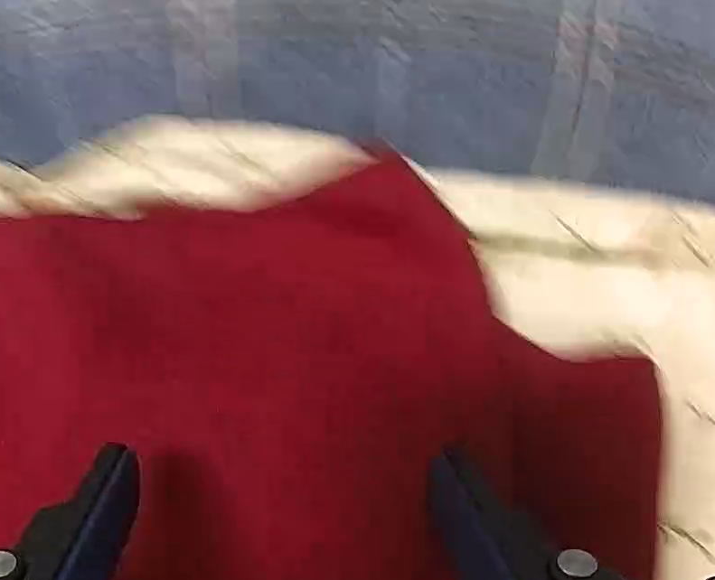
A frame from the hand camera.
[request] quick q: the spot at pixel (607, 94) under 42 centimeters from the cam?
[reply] yes
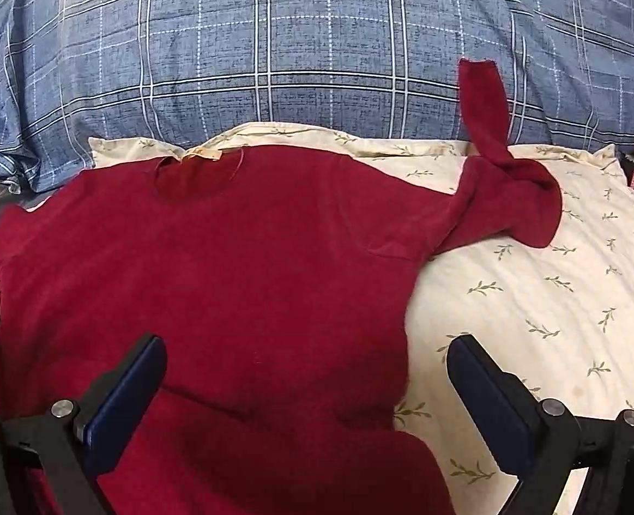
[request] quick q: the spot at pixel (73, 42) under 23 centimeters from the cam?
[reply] no
